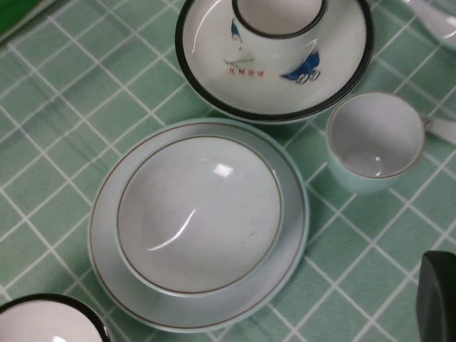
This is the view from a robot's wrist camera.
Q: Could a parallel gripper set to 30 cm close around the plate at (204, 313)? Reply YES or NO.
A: YES.
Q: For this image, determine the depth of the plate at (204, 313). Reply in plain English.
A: 34.4 cm from the camera.
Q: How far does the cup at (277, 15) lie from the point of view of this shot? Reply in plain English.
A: Approximately 37.2 cm.
